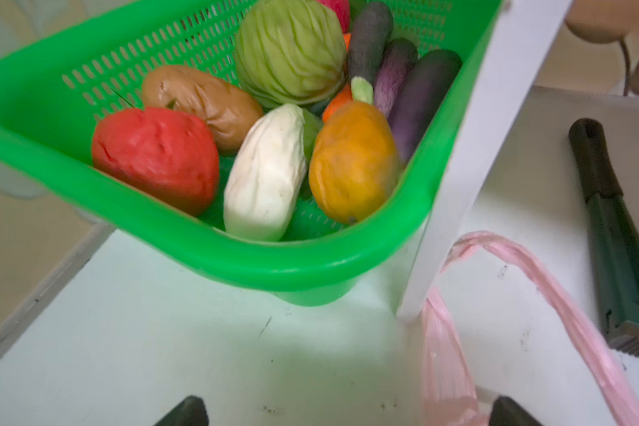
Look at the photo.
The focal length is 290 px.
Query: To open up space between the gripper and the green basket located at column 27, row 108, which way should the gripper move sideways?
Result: right
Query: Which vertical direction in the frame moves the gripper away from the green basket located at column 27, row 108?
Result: down
